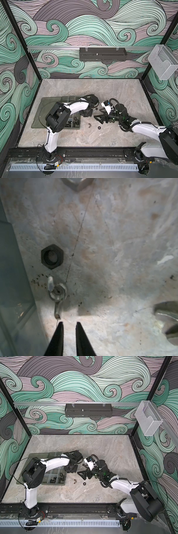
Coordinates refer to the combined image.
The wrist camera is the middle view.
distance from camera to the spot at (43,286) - 96 mm
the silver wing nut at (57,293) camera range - 98 mm
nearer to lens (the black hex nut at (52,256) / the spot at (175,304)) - The black hex nut at (52,256)
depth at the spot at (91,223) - 83 mm
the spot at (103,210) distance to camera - 81 mm
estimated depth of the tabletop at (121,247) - 89 mm
